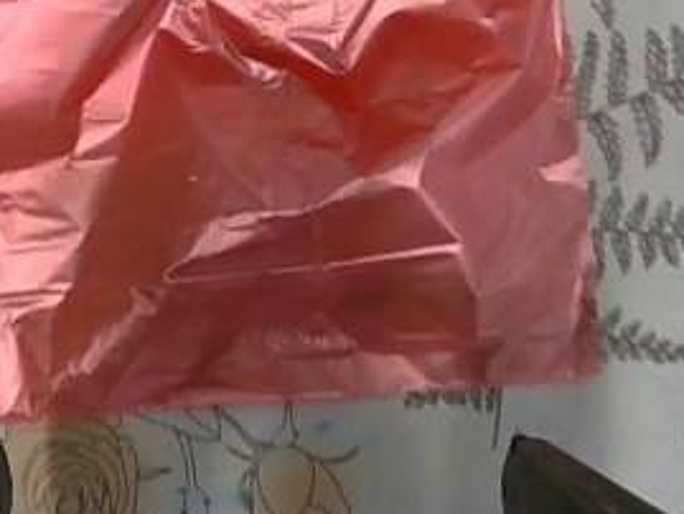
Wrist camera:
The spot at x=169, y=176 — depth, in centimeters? Estimated at 15.3 cm.
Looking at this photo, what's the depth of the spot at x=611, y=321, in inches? 6.6 in.
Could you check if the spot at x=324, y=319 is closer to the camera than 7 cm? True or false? False.
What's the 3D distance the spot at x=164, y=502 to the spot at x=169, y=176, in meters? Around 0.055 m, point to point.
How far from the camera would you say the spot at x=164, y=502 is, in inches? Roughly 6.5 in from the viewpoint.
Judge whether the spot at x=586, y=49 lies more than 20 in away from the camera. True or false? False.
